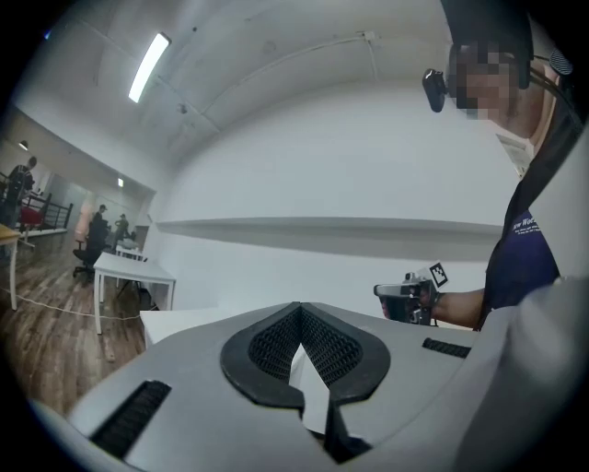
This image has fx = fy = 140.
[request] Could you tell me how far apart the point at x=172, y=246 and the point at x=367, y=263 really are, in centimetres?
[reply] around 259.2 cm
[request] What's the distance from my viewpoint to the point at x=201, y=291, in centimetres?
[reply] around 118.4 cm
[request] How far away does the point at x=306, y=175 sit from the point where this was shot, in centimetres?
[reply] around 81.7 cm
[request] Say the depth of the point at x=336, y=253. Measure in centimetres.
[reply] around 76.8 cm
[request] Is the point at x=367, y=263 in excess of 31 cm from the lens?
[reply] yes
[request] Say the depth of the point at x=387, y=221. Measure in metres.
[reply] around 0.598 m
